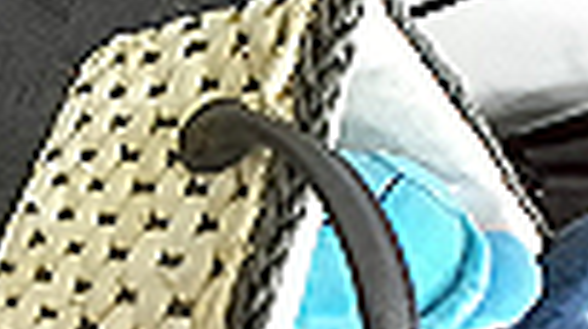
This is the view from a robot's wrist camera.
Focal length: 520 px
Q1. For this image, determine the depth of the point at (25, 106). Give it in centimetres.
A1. Approx. 78.6 centimetres

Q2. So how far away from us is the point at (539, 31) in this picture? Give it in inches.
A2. Approx. 59.8 inches

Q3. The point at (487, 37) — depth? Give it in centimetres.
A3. Approx. 156.2 centimetres

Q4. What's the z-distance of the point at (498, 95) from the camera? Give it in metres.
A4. Approx. 1.772 metres

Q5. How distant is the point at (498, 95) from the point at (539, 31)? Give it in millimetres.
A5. Approx. 291 millimetres

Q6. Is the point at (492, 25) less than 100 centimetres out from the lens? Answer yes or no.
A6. No

